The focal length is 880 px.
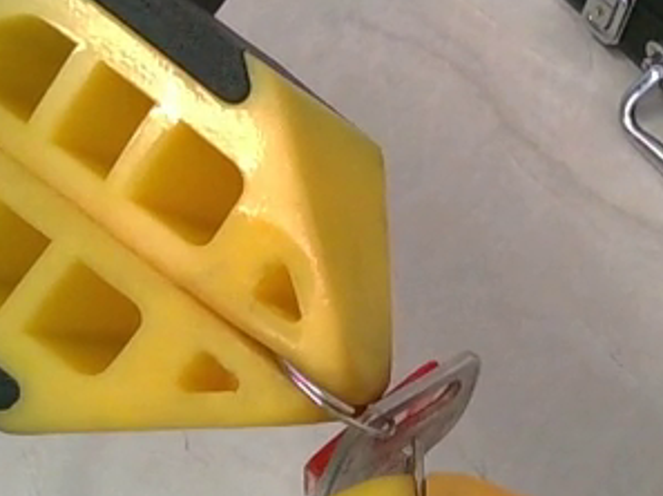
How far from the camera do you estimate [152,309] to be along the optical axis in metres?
0.098

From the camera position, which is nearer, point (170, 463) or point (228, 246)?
point (228, 246)

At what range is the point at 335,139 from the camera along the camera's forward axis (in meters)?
0.106

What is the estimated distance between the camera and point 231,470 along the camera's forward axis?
34.2cm

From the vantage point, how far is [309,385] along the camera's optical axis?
96 millimetres

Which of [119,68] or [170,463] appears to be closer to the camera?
[119,68]

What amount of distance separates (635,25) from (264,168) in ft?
1.322

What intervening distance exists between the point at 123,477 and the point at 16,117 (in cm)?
26.3

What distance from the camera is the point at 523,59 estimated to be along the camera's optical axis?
471 millimetres

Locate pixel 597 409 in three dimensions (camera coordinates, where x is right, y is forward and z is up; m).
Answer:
(0.110, 0.359, -0.067)

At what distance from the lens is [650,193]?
42.2 centimetres

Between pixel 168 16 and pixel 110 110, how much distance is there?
0.013 metres

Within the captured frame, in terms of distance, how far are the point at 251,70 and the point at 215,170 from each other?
0.013 m

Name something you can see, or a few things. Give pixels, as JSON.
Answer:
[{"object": "small flat silver key", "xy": [423, 396]}]

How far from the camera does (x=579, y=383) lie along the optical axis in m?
0.365

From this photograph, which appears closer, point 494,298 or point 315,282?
point 315,282

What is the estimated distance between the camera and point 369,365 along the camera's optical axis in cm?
10.1

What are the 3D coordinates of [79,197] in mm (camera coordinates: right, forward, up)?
(-27, 99, 6)
